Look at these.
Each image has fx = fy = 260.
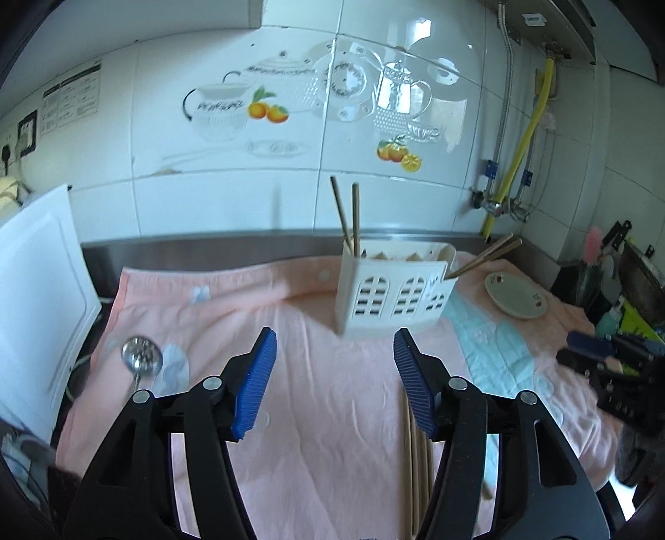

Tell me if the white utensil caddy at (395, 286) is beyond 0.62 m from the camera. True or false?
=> False
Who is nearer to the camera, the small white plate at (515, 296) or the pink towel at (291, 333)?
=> The pink towel
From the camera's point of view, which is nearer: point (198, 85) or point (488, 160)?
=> Point (198, 85)
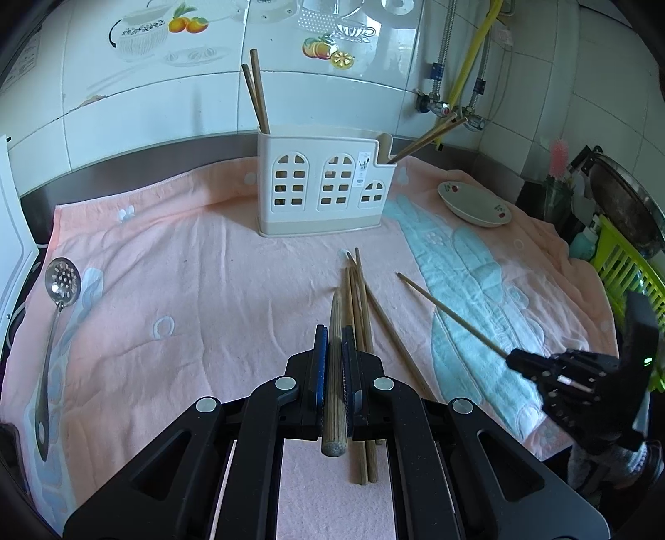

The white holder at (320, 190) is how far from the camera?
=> 0.321 m
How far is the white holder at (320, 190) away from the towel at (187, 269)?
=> 0.195 m
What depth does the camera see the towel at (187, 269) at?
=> 0.272 m
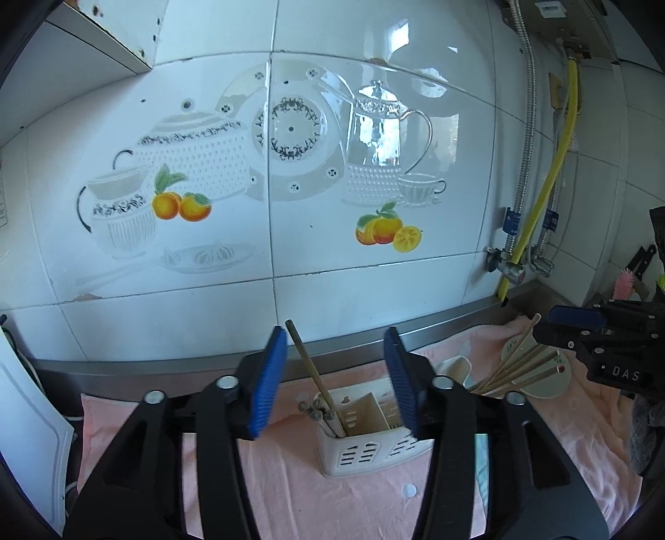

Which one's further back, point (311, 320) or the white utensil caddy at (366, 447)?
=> Point (311, 320)
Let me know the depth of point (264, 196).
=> 0.246 m
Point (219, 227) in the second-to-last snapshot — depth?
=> 0.342 m
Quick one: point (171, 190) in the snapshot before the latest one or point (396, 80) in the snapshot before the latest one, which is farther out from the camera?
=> Point (396, 80) in the snapshot before the latest one
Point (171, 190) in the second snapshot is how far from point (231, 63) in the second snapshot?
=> 0.227 m
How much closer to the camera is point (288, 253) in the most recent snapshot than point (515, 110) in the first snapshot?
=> 0.144 m
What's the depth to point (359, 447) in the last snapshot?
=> 0.213 m
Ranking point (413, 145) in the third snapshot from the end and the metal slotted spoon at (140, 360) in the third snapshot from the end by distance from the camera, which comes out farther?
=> Point (413, 145) in the third snapshot from the end
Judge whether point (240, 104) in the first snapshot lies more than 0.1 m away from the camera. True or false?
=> True
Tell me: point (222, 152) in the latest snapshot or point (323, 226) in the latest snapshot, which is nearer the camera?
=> Point (222, 152) in the latest snapshot
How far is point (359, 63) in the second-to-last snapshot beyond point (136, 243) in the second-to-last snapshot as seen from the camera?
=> 0.074 m
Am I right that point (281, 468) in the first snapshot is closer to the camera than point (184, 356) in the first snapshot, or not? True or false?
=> True
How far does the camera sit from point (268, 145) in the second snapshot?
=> 0.260 m
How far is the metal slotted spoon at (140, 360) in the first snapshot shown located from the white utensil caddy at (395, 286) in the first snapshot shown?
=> 0.375 m
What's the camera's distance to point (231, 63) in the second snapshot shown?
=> 0.279 m
